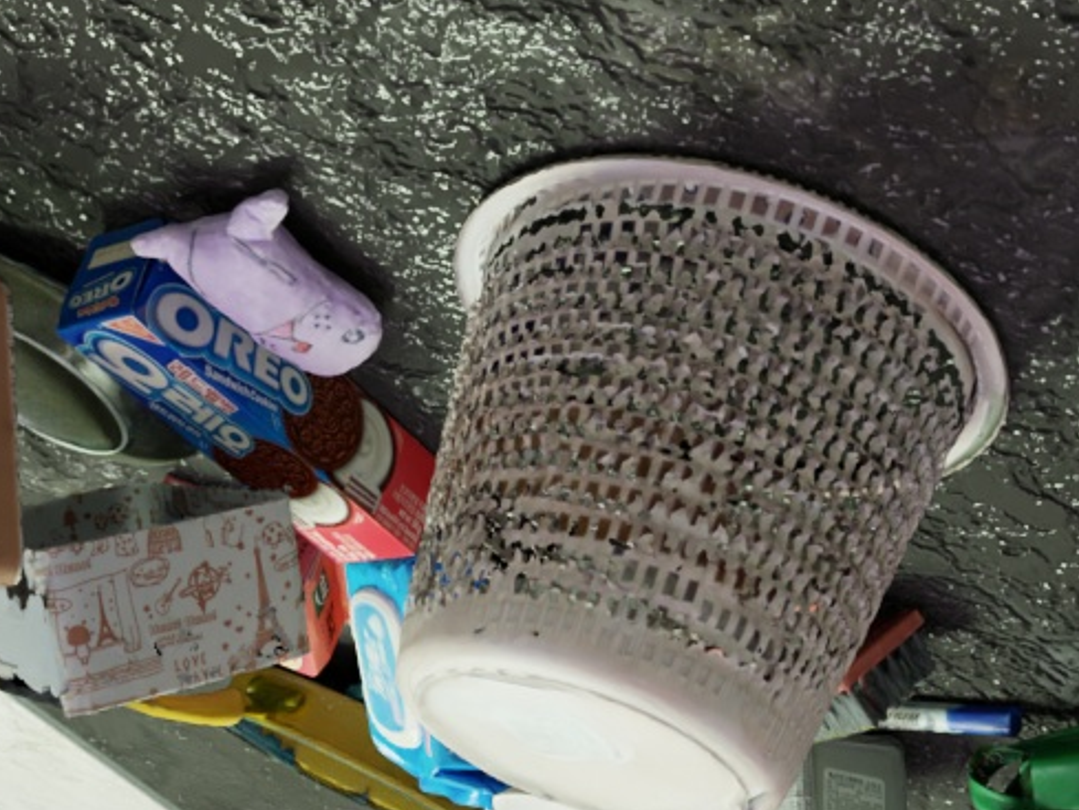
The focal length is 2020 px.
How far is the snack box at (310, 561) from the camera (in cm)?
116.6
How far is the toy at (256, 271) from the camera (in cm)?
86.8
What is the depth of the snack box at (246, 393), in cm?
95.3
